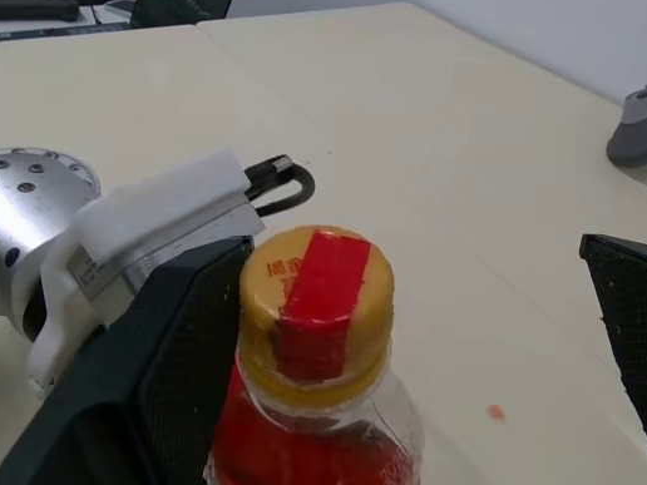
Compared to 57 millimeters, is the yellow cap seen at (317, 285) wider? No
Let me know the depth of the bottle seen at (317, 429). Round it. Roughly 10 centimeters.
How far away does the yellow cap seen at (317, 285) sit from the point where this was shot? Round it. Close to 9 centimeters.
